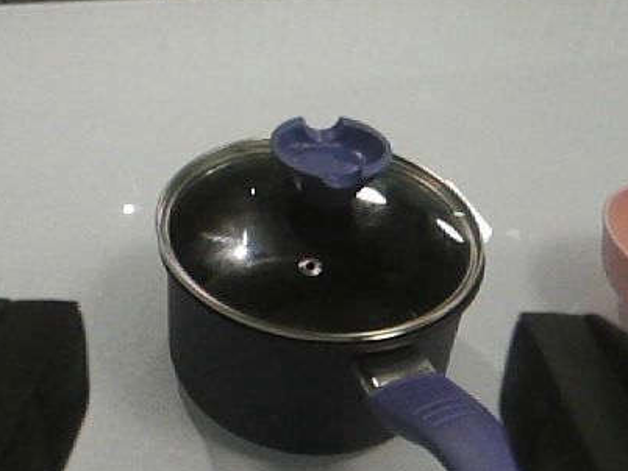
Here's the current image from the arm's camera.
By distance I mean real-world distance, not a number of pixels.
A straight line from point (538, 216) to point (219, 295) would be 32.0 cm long.
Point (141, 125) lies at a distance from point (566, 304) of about 36.4 cm.
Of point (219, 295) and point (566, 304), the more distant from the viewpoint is point (566, 304).
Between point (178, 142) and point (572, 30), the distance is 52.9 cm.
